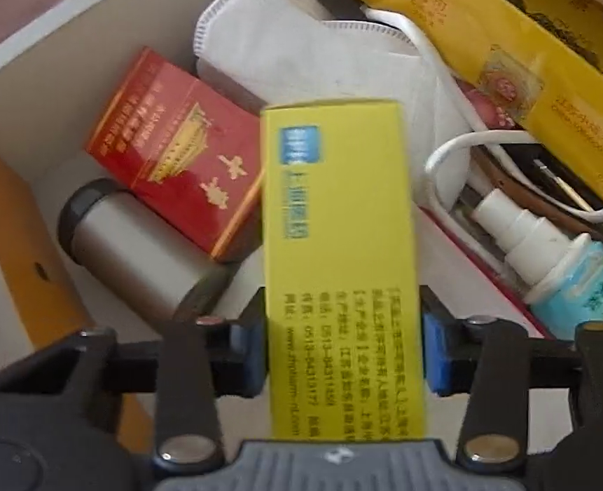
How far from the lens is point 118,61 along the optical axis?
21.3 centimetres

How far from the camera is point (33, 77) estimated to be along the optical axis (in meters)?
0.191

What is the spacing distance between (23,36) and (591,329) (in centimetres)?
22.0

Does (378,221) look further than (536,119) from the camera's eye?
No

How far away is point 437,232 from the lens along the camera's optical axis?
18.4 cm

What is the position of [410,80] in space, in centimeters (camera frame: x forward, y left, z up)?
(18.5, -4.0, 6.1)

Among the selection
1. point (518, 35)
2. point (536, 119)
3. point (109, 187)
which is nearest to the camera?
point (518, 35)

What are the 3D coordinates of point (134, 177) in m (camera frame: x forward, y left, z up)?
(0.210, 0.070, 0.027)

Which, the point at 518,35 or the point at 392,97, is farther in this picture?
the point at 392,97

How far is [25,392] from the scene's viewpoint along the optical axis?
0.242ft

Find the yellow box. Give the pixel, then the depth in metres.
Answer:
[340,231], 0.125 metres

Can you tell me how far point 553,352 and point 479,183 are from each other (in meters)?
0.112

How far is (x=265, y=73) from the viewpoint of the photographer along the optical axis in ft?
0.611

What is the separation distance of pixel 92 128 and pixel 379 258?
0.172 m

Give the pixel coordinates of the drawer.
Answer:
(4,104)

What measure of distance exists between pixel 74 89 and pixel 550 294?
212mm

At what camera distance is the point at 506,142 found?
18.8cm

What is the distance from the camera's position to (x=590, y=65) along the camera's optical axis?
142 millimetres

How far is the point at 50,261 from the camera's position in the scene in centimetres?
20.5
